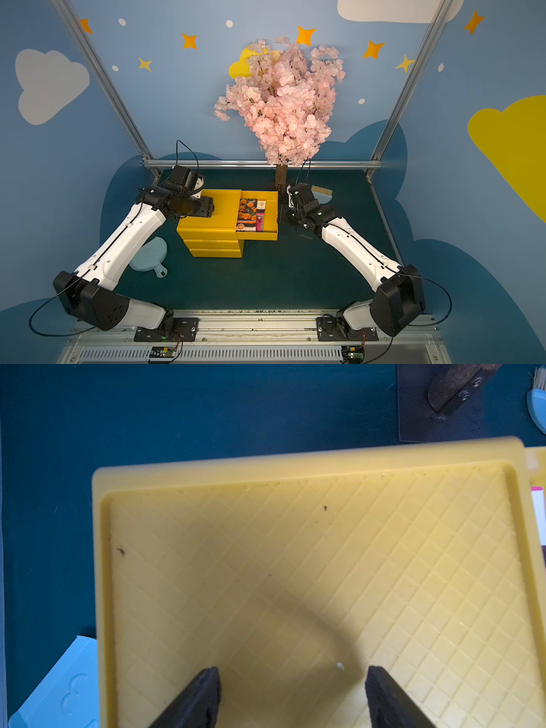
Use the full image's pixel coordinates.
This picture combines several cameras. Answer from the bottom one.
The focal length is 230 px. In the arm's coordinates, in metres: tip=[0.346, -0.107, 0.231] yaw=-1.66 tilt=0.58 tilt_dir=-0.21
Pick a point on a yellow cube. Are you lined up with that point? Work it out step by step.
Yellow cube: pixel (308, 568)
Spot straight below the gripper: (294, 658)
Error right in the picture ≈ 0.006 m
Error up in the picture ≈ 0.036 m
Picture right, in the arm's axes = (cos(yaw), sin(yaw)) = (cos(-1.66), sin(-1.66)) = (-0.089, -0.996)
Picture up, in the arm's axes = (-sin(yaw), cos(yaw)) = (0.996, -0.089)
Move = error right × picture right + error up × picture up = 0.006 × (-0.089, -0.996) + 0.036 × (0.996, -0.089) = (0.035, -0.009) m
Target = tip + move = (0.346, -0.107) + (0.035, -0.009) = (0.381, -0.116) m
Length of the move = √(0.035² + (-0.009)²) = 0.036 m
Lined up (within 0.02 m)? 0.036 ≥ 0.02, so no
